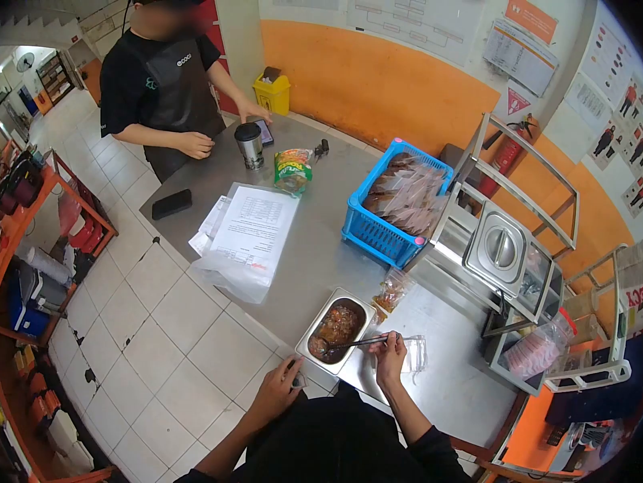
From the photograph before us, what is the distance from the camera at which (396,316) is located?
2.072 feet

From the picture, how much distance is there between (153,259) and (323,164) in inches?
55.99

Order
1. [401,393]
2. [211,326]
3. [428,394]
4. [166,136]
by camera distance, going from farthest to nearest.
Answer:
[211,326] > [166,136] > [428,394] > [401,393]

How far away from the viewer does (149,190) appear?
1667 mm

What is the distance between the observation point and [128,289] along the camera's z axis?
1343 mm

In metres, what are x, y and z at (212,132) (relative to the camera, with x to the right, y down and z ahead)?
(-0.433, -0.440, 0.851)

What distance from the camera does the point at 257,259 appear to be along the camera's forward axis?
671mm

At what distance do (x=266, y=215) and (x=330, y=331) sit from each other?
39.1cm

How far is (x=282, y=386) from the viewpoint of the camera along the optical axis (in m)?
0.420

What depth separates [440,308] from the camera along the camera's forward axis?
2.132 ft

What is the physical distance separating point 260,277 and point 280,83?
188.7 cm

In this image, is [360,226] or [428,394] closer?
[428,394]

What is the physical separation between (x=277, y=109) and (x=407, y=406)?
2351mm

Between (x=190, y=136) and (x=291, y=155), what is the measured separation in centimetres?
35.5

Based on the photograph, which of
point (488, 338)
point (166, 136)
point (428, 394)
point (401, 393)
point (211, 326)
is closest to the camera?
point (401, 393)

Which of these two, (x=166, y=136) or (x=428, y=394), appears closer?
(x=428, y=394)

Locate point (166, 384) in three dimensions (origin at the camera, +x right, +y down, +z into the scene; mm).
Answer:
(-904, 852, 1067)

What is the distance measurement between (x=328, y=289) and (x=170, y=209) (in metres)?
0.599

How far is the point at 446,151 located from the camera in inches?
59.69

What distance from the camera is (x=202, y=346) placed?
1226 millimetres

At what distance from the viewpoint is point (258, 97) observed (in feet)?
6.593

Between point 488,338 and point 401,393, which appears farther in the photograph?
point 488,338

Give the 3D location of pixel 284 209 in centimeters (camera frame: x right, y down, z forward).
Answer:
(-11.4, -9.9, 75.7)
